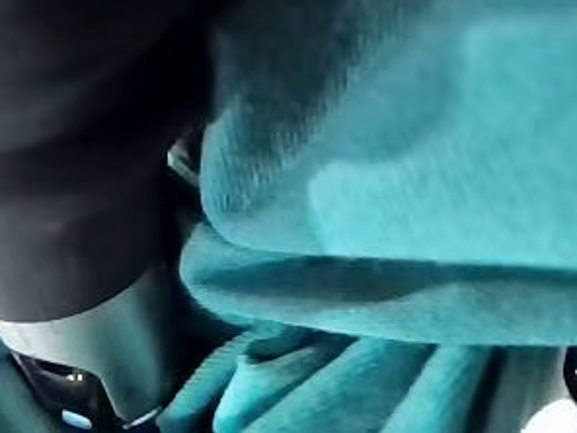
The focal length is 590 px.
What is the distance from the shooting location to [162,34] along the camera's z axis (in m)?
0.062

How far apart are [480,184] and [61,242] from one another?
5.1 cm

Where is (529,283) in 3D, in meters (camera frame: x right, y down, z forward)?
(0.025, 0.007, 0.062)

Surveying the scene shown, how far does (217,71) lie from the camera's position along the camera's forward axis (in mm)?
67

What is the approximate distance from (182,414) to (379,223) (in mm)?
46

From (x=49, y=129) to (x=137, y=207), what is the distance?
16mm

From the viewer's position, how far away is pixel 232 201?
0.068 m

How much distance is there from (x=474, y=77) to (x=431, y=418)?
39 millimetres

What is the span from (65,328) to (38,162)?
0.030 m

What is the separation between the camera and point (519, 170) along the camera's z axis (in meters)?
0.061

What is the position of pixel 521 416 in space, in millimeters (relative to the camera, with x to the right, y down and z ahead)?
(31, 27, 78)

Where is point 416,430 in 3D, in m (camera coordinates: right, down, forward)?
(0.015, 0.025, 0.069)

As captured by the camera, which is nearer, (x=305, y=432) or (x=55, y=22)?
(x=55, y=22)

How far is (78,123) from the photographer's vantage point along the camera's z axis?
63 millimetres

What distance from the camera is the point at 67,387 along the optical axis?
0.283 ft

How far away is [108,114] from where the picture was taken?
6.4cm

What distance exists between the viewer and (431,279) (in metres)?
0.065

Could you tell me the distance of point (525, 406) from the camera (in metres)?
0.080
